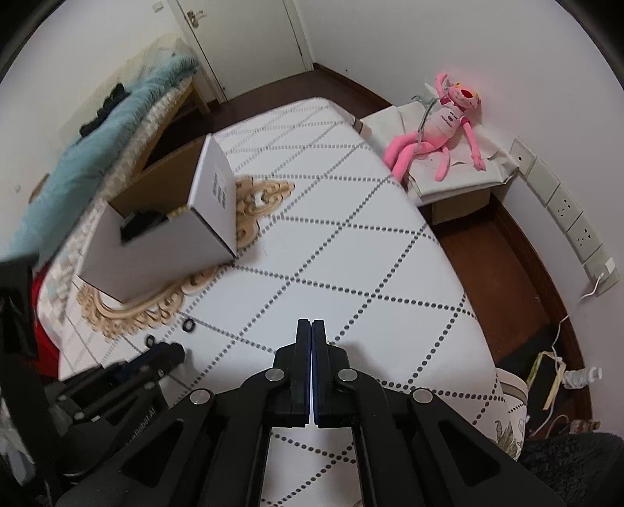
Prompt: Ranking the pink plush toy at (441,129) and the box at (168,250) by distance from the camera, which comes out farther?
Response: the pink plush toy

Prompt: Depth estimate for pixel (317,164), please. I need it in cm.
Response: 24.9 centimeters

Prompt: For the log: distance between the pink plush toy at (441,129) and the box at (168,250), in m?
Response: 0.707 meters

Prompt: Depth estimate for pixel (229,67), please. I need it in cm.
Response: 149.4 centimeters

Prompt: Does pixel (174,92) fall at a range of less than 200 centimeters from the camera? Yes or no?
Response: yes

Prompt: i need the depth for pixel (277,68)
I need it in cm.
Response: 163.0 centimeters

